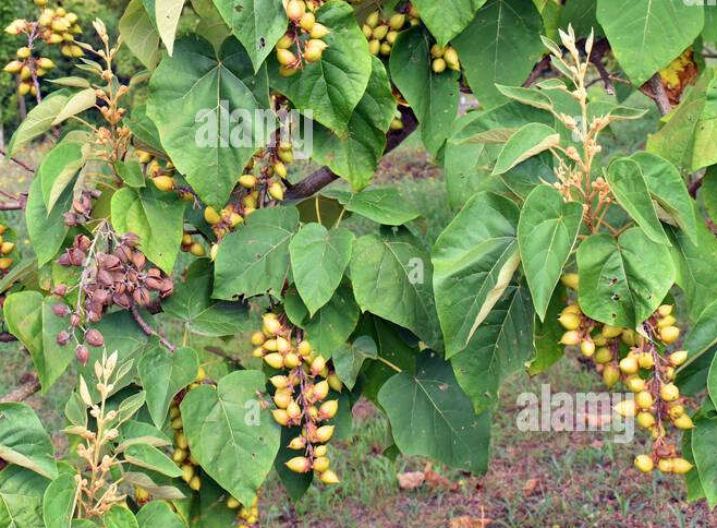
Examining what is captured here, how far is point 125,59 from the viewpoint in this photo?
45.9 feet

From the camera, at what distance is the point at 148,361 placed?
220 centimetres

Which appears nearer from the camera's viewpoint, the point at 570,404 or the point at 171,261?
the point at 171,261

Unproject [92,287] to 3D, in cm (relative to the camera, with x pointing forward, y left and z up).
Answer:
(208, 50, -5)

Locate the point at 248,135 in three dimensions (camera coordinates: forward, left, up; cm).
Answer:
(209, 21, 24)

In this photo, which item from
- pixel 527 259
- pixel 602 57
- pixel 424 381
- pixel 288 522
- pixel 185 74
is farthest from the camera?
pixel 288 522

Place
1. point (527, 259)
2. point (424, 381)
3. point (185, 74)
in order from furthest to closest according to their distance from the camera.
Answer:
1. point (424, 381)
2. point (185, 74)
3. point (527, 259)

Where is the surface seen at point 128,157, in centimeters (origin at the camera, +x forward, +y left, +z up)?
(225, 47, 22)

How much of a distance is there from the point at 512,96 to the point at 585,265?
35 cm

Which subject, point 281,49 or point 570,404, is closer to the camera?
point 281,49

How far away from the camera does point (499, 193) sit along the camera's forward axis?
1988 mm

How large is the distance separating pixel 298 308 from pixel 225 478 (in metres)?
0.36

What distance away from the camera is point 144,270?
2.19 metres

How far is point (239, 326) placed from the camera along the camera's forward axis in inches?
91.4

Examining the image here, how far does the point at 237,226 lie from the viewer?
7.52 ft

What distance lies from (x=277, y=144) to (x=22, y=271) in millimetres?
632

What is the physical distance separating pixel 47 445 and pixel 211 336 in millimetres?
536

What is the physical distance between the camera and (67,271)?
2250 millimetres

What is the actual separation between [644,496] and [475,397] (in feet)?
10.2

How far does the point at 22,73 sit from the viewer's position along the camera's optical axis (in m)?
2.39

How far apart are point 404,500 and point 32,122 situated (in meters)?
3.44

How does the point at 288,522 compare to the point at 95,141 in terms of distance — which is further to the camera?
the point at 288,522

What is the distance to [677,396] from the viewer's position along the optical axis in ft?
6.06
